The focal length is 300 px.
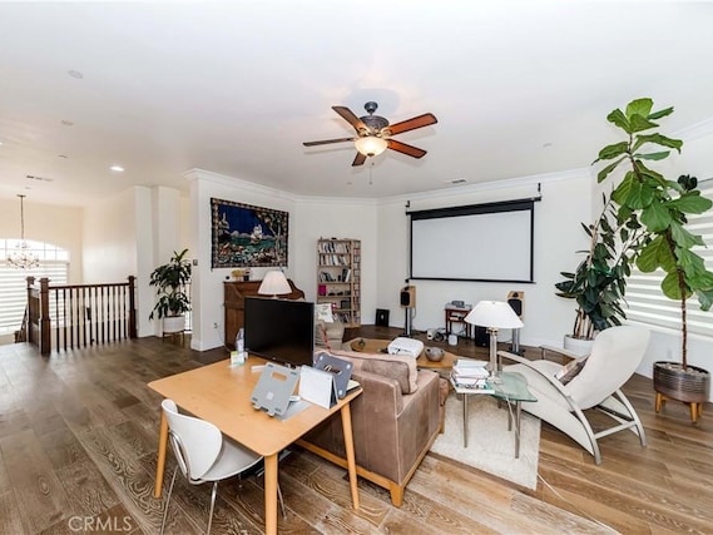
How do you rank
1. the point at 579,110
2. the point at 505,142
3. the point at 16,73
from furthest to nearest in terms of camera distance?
the point at 505,142 > the point at 579,110 > the point at 16,73

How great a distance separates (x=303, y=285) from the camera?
6.51m

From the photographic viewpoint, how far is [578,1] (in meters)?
1.62

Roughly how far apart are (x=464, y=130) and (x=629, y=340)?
238cm

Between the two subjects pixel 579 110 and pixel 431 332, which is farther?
pixel 431 332

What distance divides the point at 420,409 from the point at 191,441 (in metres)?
1.34

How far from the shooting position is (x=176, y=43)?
1906 mm

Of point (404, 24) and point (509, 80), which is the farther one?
point (509, 80)

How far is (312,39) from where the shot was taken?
6.15 feet

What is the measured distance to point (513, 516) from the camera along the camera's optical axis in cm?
169

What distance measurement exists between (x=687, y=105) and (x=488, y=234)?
2.81m

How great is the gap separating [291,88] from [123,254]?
18.4 feet

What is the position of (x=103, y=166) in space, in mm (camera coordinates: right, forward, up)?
(-3681, 4344, 1475)

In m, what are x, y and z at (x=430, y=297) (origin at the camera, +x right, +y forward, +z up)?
(1.46, 5.98, -0.59)

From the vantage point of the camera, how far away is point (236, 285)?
4.89 meters

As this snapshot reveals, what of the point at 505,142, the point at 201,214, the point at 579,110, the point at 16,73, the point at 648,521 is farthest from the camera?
the point at 201,214

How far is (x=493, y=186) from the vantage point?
5.26 m

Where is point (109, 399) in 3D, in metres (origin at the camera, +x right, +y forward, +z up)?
(-2.54, 3.07, -1.35)

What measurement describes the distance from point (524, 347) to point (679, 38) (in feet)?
13.6

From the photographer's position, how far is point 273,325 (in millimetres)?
1940

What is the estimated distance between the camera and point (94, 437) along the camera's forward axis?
2414mm

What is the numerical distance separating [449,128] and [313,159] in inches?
72.1

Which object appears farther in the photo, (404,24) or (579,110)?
(579,110)
